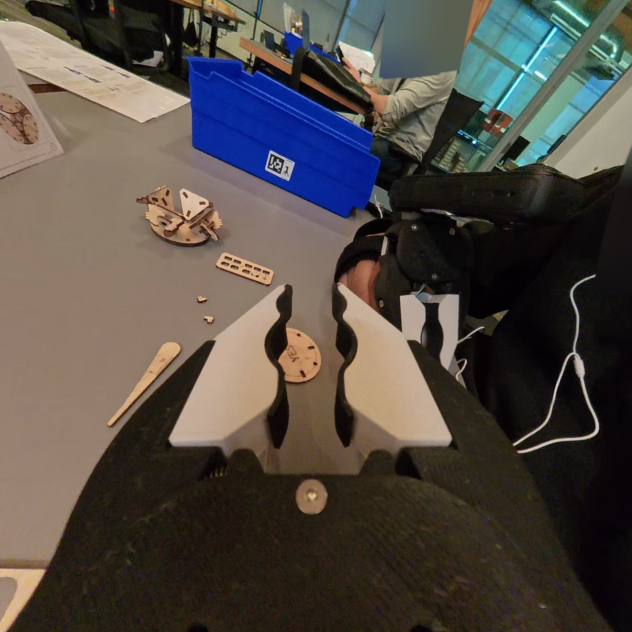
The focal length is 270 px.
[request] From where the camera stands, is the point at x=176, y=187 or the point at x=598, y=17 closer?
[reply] point at x=176, y=187
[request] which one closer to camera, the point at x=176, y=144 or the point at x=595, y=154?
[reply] point at x=176, y=144
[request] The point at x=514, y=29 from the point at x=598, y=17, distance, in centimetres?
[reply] 202
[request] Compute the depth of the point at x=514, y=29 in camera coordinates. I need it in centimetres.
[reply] 391
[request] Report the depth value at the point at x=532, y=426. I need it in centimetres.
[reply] 24
